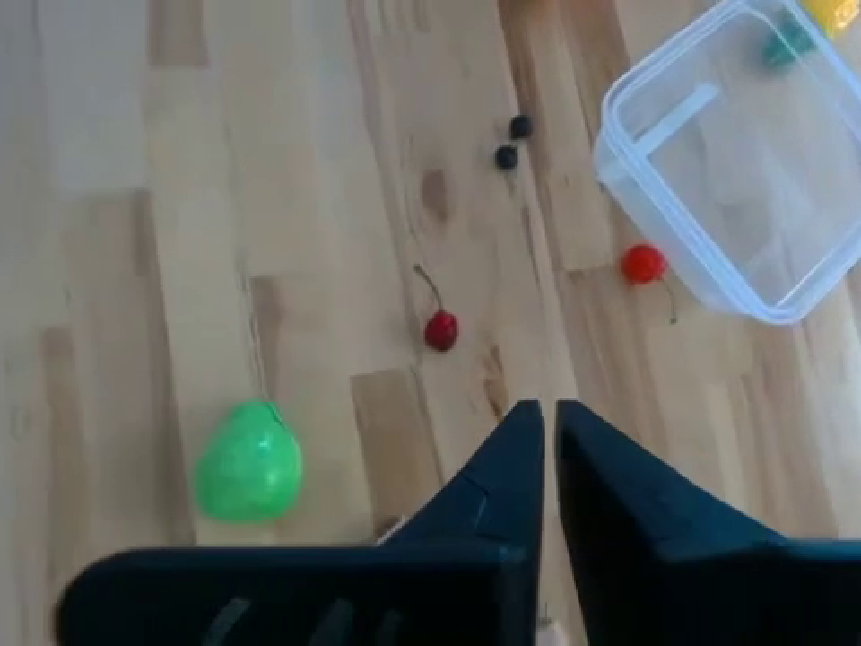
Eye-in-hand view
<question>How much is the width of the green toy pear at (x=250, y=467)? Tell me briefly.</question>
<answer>Roughly 4.5 cm.</answer>
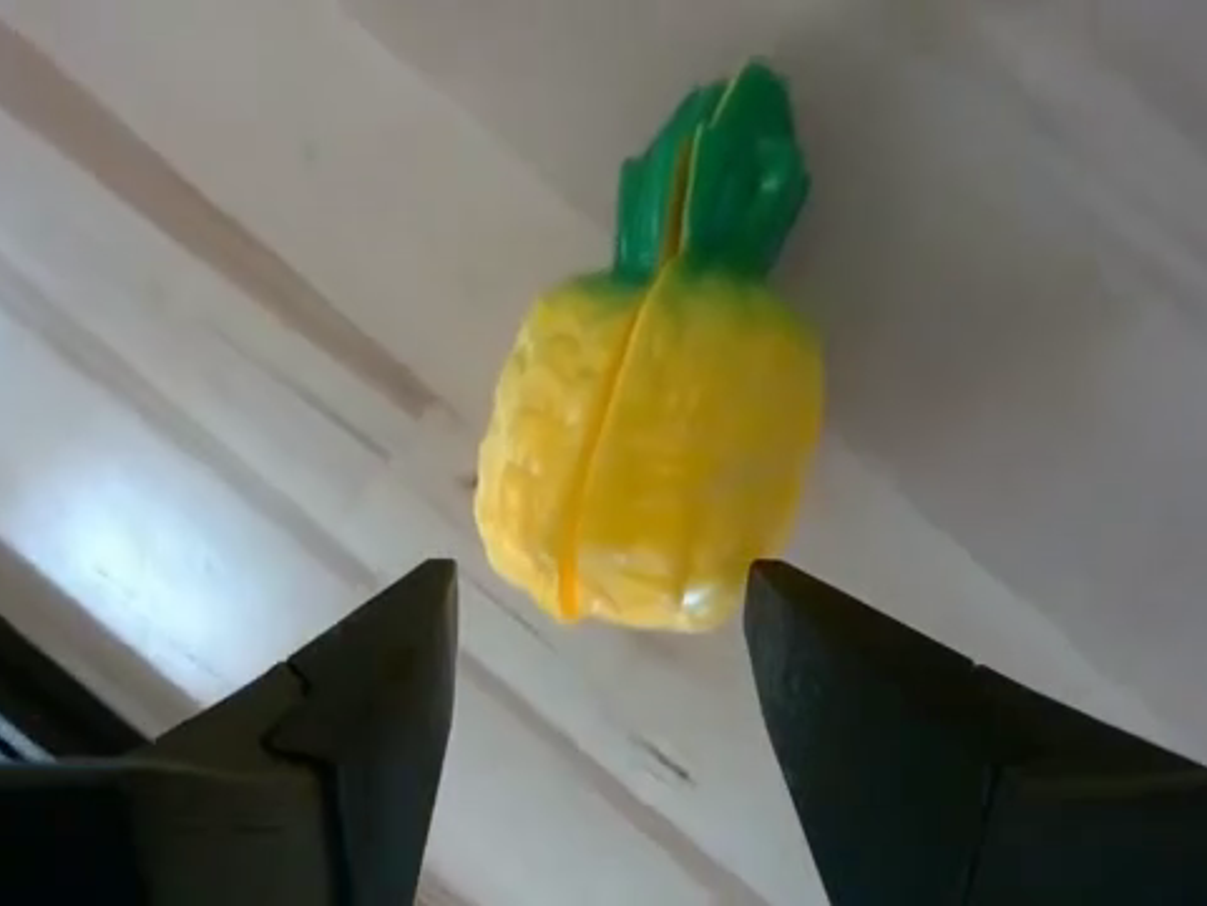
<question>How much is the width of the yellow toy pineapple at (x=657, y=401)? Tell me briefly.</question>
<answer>Roughly 4.2 cm.</answer>
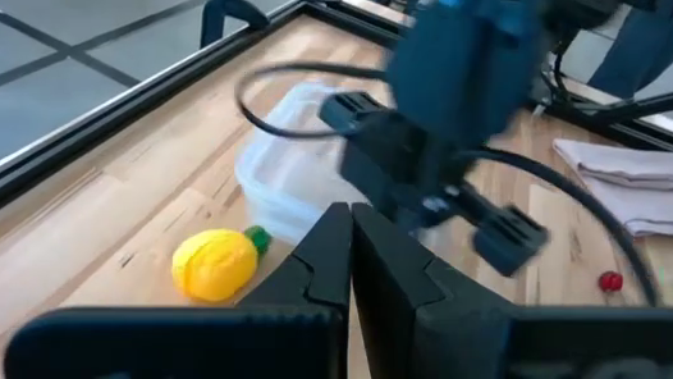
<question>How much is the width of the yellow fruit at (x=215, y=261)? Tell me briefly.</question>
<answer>Roughly 5.5 cm.</answer>
